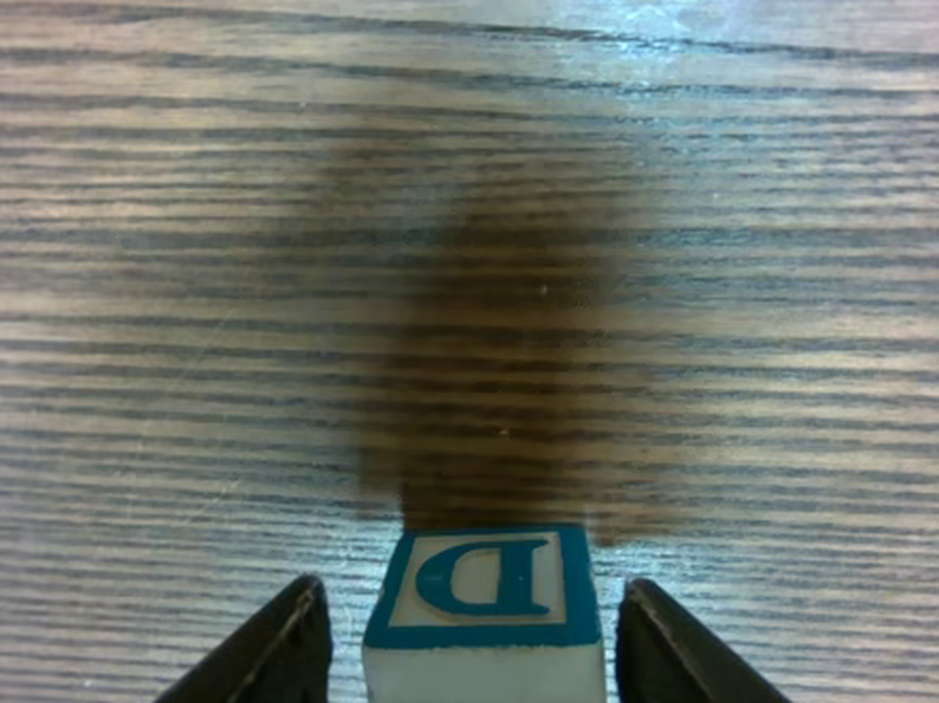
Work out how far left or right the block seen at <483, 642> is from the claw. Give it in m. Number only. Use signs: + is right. 0.002
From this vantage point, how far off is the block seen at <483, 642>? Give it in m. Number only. 0.082
